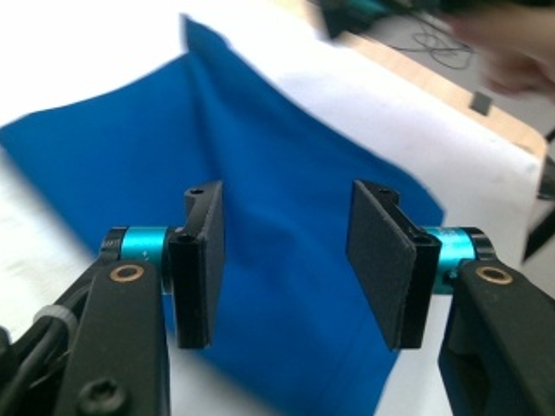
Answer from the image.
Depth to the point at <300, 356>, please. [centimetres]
17.2
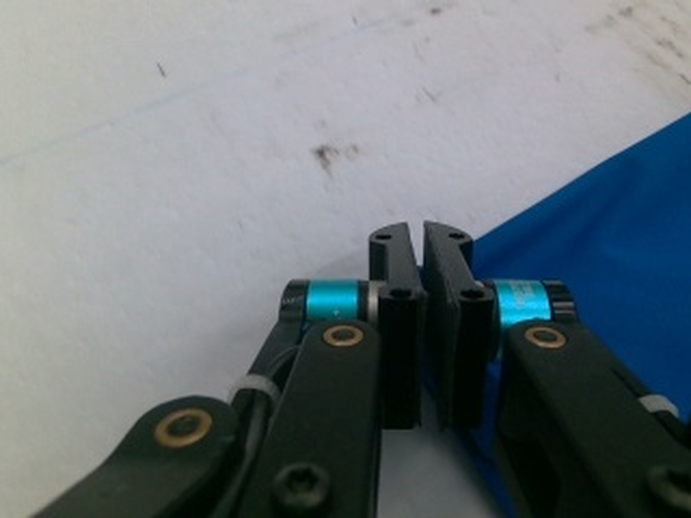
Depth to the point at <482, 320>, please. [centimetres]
7.7
